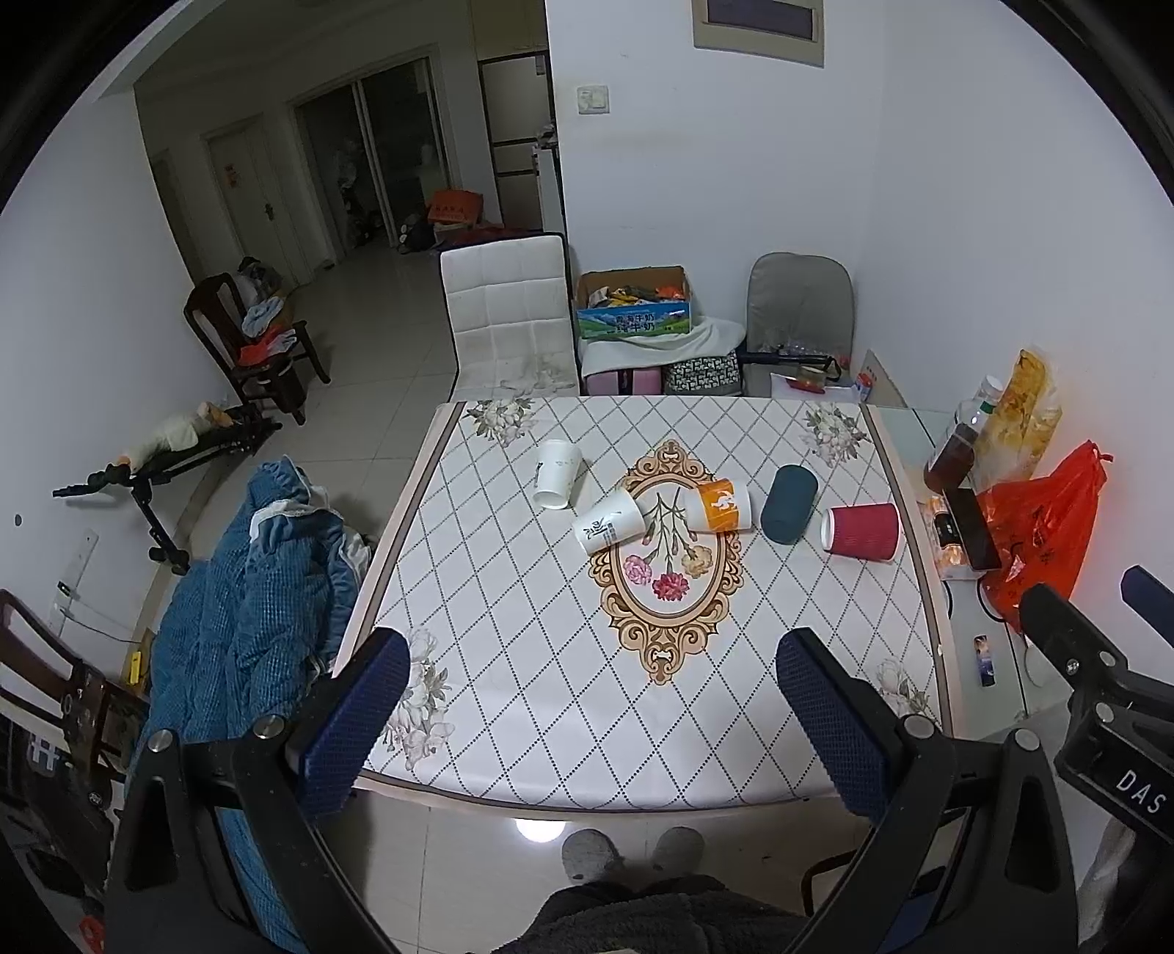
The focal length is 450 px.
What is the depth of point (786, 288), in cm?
125.9
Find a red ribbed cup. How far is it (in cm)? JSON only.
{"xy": [863, 533], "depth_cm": 54.7}
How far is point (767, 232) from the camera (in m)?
1.174
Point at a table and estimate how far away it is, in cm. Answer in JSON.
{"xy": [514, 661], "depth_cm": 53.8}
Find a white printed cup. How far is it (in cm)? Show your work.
Position in the image: (610, 522)
Endpoints: (580, 544), (639, 506)
Size in the image = sqrt((639 - 580)**2 + (544 - 506)**2) = 70 px
Real size ~ 9.2 cm
Depth = focal length * real size / size in the image = 450 * 9.2 / 70 = 59.1 cm
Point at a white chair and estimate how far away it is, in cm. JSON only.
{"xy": [507, 323], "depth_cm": 135.0}
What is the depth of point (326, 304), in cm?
303.3
